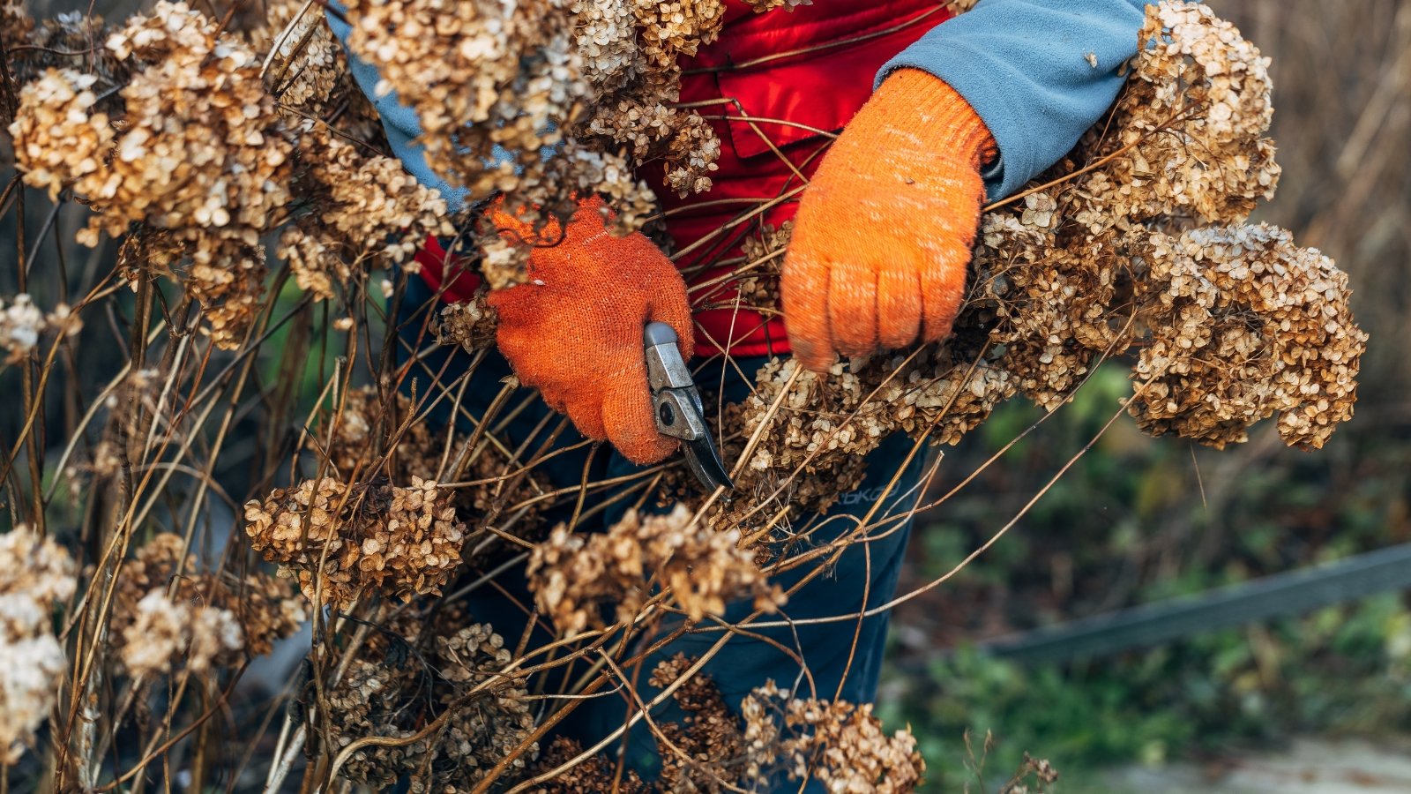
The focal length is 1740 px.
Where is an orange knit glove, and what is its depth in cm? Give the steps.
Location: (888, 225)
Edge pixels: (823, 369), (944, 84)
Size in pixels = sqrt((944 - 823)**2 + (369 - 84)**2) = 310 px
Actual size ~ 17.1 cm
Depth = focal length * actual size / size in pixels = 1740 * 17.1 / 310 = 96.0 cm
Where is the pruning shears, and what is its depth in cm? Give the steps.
Location: (681, 406)
Edge pixels: (648, 324), (714, 489)
Size in pixels = sqrt((714 - 648)**2 + (489 - 324)**2) = 178 px
Actual size ~ 10.2 cm
Depth = focal length * actual size / size in pixels = 1740 * 10.2 / 178 = 99.7 cm
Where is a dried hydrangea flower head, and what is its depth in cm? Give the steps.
Location: (642, 564)
Edge pixels: (529, 575), (755, 564)
Size in pixels = sqrt((755 - 529)**2 + (575 - 564)**2) = 226 px
Actual size ~ 10.6 cm
Depth = focal length * actual size / size in pixels = 1740 * 10.6 / 226 = 81.6 cm
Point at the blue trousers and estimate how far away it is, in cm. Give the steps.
Location: (741, 655)
Edge pixels: (406, 385), (881, 647)
Size in pixels = sqrt((881 - 406)**2 + (647 - 385)**2) = 542 px
Actual size ~ 36.3 cm
Depth = focal length * actual size / size in pixels = 1740 * 36.3 / 542 = 116.5 cm
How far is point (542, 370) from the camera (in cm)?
100.6
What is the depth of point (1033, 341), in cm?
99.8
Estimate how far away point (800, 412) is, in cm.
100.8
